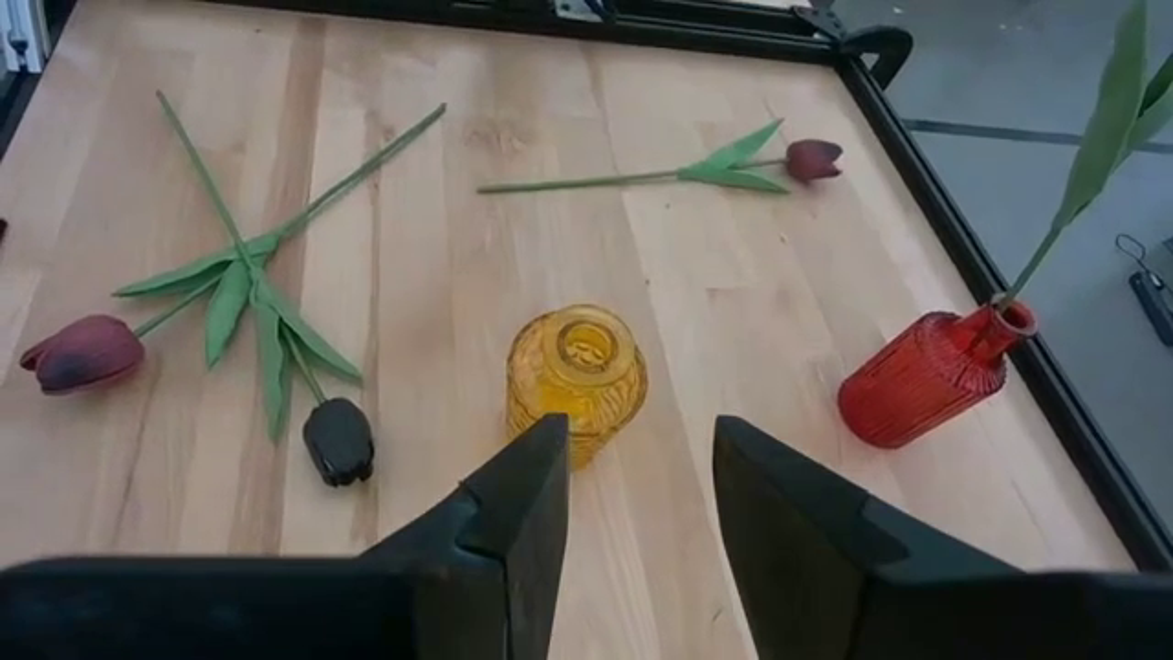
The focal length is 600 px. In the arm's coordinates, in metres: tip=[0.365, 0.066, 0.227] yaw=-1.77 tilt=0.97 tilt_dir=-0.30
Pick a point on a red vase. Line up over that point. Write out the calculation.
Red vase: at (935, 373)
Spot straight below the gripper: (542, 631)
Gap right in the picture: about 0.225 m
Gap up in the picture: about 0.135 m
Picture right, in the arm's axes = (cos(yaw), sin(yaw)) = (cos(-1.77), sin(-1.77)) = (-0.198, -0.980)
Picture up, in the arm's axes = (-sin(yaw), cos(yaw)) = (0.980, -0.198)
Move = gap right * picture right + gap up * picture up = 0.225 * (-0.198, -0.980) + 0.135 * (0.980, -0.198) = (0.088, -0.247) m
Target = tip + move = (0.365, 0.066) + (0.088, -0.247) = (0.453, -0.181) m
Distance to move = sqrt(0.088^2 + (-0.247)^2) = 0.262 m
Lined up already (within 0.02 m)? 0.262 >= 0.02, so no
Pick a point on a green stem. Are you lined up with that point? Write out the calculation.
Green stem: at (156, 321)
Spot straight below the gripper: (542, 631)
Gap right in the picture: about -0.234 m
Gap up in the picture: about 0.153 m
Picture right, in the arm's axes = (cos(yaw), sin(yaw)) = (cos(-1.77), sin(-1.77)) = (-0.198, -0.980)
Picture up, in the arm's axes = (-sin(yaw), cos(yaw)) = (0.980, -0.198)
Move = gap right * picture right + gap up * picture up = -0.234 * (-0.198, -0.980) + 0.153 * (0.980, -0.198) = (0.196, 0.199) m
Target = tip + move = (0.365, 0.066) + (0.196, 0.199) = (0.561, 0.265) m
Distance to move = sqrt(0.196^2 + 0.199^2) = 0.279 m
Lined up (within 0.02 m)? 0.279 >= 0.02, so no
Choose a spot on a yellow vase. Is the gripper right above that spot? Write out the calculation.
Yellow vase: at (576, 373)
Spot straight below the gripper: (542, 631)
Gap right in the picture: about 0.004 m
Gap up in the picture: about 0.096 m
Picture right, in the arm's axes = (cos(yaw), sin(yaw)) = (cos(-1.77), sin(-1.77)) = (-0.198, -0.980)
Picture up, in the arm's axes = (-sin(yaw), cos(yaw)) = (0.980, -0.198)
Move = gap right * picture right + gap up * picture up = 0.004 * (-0.198, -0.980) + 0.096 * (0.980, -0.198) = (0.093, -0.023) m
Target = tip + move = (0.365, 0.066) + (0.093, -0.023) = (0.458, 0.043) m
Distance to move = sqrt(0.093^2 + (-0.023)^2) = 0.096 m
Lined up (within 0.02 m)? 0.096 >= 0.02, so no
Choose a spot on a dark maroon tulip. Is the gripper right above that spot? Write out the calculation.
Dark maroon tulip: at (92, 354)
Spot straight below the gripper: (542, 631)
Gap right in the picture: about -0.238 m
Gap up in the picture: about 0.113 m
Picture right, in the arm's axes = (cos(yaw), sin(yaw)) = (cos(-1.77), sin(-1.77)) = (-0.198, -0.980)
Picture up, in the arm's axes = (-sin(yaw), cos(yaw)) = (0.980, -0.198)
Move = gap right * picture right + gap up * picture up = -0.238 * (-0.198, -0.980) + 0.113 * (0.980, -0.198) = (0.158, 0.211) m
Target = tip + move = (0.365, 0.066) + (0.158, 0.211) = (0.523, 0.277) m
Distance to move = sqrt(0.158^2 + 0.211^2) = 0.264 m
Lined up (within 0.02 m)? 0.264 >= 0.02, so no
